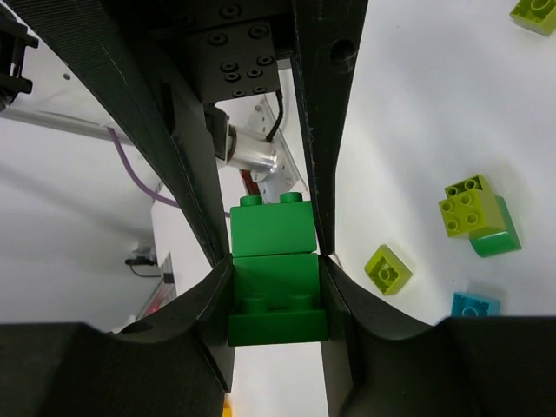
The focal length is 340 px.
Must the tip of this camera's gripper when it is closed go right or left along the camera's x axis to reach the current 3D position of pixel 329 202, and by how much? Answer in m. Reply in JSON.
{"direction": "right", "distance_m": 0.020}

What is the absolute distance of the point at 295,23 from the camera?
3.62 inches

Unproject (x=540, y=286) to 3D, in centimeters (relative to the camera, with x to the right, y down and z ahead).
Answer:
(20.5, 5.9, 27.0)

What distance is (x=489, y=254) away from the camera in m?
0.30

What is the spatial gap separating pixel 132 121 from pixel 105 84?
13mm

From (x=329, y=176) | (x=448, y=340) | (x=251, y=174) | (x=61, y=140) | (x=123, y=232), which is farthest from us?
(x=123, y=232)

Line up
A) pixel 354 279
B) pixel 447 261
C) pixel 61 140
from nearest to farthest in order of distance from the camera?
pixel 447 261
pixel 354 279
pixel 61 140

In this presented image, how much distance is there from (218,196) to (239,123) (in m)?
0.55

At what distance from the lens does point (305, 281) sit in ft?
0.41

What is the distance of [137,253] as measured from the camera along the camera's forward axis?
139.4cm

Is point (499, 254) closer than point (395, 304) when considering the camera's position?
Yes

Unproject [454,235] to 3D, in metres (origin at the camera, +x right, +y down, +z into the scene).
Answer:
(0.137, 0.019, 0.273)

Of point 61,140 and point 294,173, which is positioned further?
point 61,140

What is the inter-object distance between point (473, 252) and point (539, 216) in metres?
0.06

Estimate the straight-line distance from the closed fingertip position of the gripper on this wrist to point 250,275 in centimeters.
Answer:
2.4

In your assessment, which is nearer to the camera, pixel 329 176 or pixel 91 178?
pixel 329 176

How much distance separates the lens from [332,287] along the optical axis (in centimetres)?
10.5

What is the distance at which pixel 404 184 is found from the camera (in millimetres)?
379

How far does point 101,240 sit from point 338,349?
54.59 inches

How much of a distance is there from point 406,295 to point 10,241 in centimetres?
129.6

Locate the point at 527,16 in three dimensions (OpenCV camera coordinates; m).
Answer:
(0.203, -0.164, 0.282)

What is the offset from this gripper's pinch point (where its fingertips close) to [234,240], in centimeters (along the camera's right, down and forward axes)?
(-1.6, -1.1, -1.8)

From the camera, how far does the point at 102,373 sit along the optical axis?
41 mm

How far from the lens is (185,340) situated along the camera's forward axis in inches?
2.53

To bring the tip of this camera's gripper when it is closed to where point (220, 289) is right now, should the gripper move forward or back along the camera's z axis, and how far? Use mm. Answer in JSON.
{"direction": "back", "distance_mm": 46}

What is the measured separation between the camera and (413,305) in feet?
1.16

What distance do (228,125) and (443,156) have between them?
32.4cm
